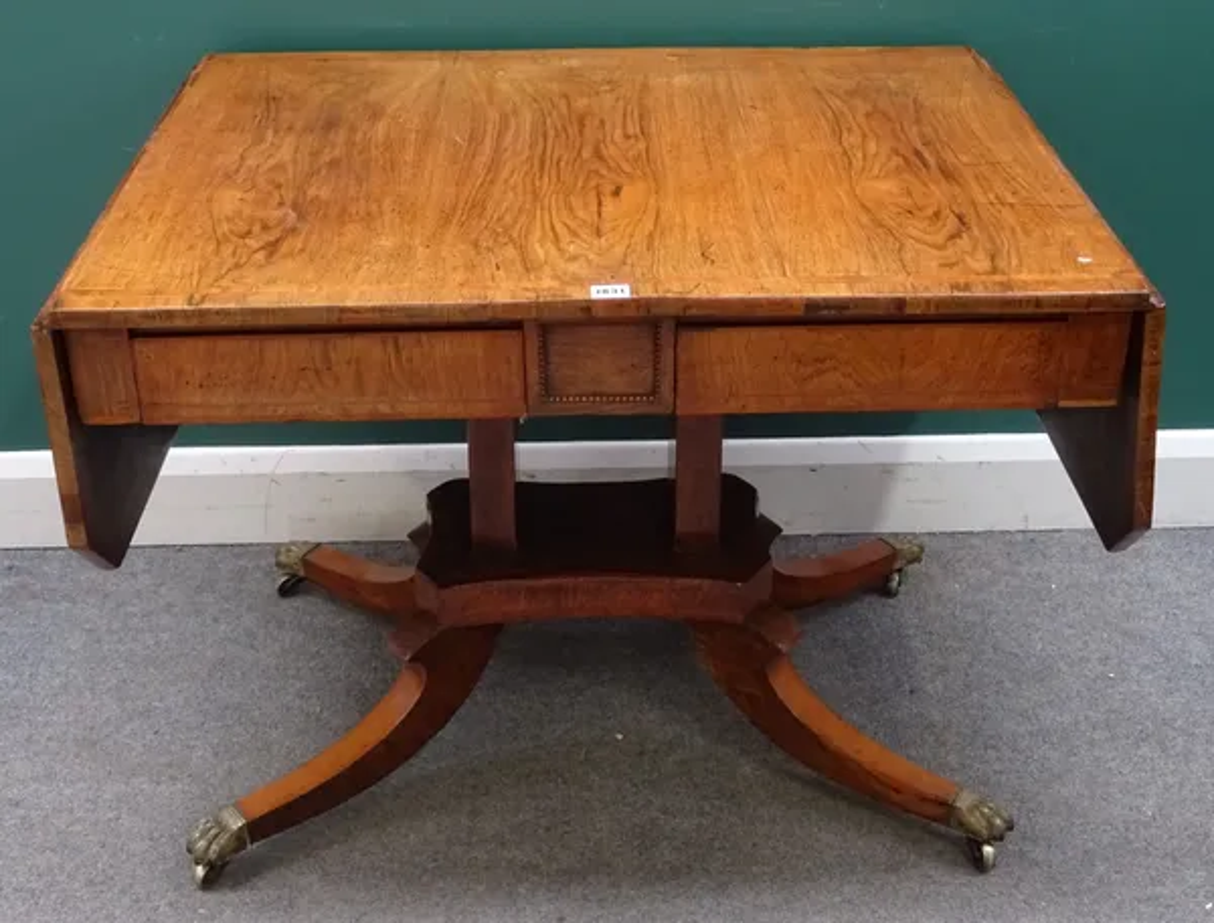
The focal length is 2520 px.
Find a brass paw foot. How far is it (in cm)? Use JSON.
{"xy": [980, 826], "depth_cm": 267.0}
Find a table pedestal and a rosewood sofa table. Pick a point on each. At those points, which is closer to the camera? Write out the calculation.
Table pedestal: at (595, 581), depth ≈ 268.9 cm
Rosewood sofa table: at (591, 314), depth ≈ 224.9 cm
Depths: 224.9 < 268.9
Closer to the camera: rosewood sofa table
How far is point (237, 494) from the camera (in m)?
3.193
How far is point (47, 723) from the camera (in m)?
2.916
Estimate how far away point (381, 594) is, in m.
3.010
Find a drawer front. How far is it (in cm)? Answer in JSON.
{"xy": [901, 367], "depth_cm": 230.5}
